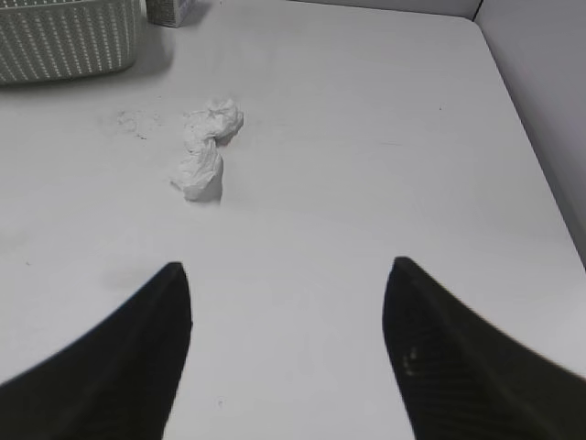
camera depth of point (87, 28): 45 cm.
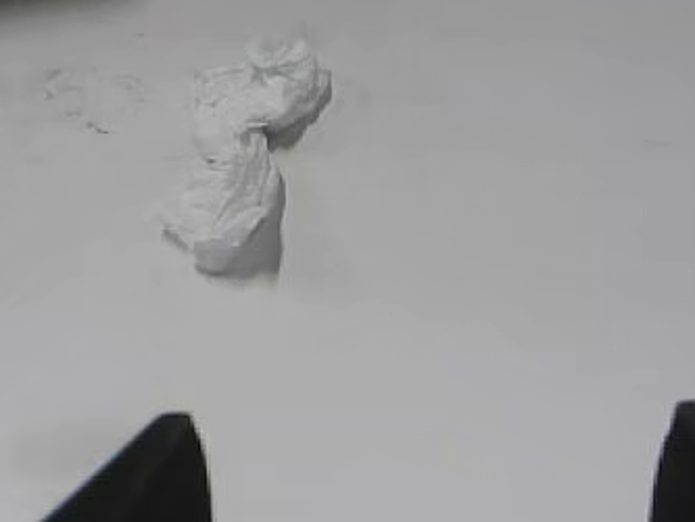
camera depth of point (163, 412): 37 cm.
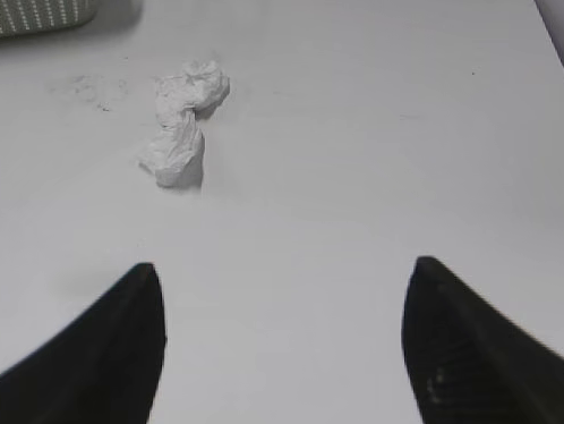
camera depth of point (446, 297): 10 cm.
